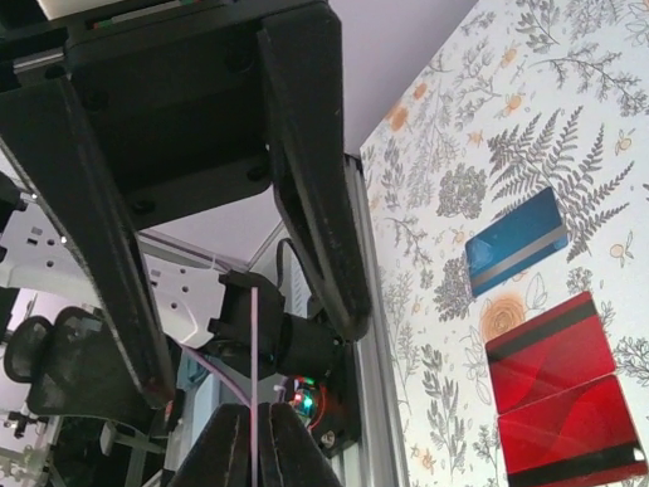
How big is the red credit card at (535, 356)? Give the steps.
Physical span: about 8.0 cm
Edges: (491, 373), (603, 330)
Apparent span = sqrt((603 - 491)^2 + (373 - 330)^2) = 120 px
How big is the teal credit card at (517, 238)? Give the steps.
Physical span: about 8.0 cm
Edges: (470, 266), (560, 214)
Apparent span = sqrt((560 - 470)^2 + (266 - 214)^2) = 104 px
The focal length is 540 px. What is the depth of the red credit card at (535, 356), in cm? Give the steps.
Distance = focal length * physical span / apparent span = 540 * 8.0 / 120 = 36.0 cm
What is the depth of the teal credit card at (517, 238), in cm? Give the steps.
Distance = focal length * physical span / apparent span = 540 * 8.0 / 104 = 41.5 cm
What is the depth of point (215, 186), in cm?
17.9
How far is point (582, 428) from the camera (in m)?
0.302
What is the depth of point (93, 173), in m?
0.124
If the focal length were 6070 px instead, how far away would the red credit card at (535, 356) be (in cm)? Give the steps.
Distance = focal length * physical span / apparent span = 6070 * 8.0 / 120 = 404.7 cm
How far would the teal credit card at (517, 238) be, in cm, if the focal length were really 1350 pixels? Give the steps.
Distance = focal length * physical span / apparent span = 1350 * 8.0 / 104 = 103.8 cm
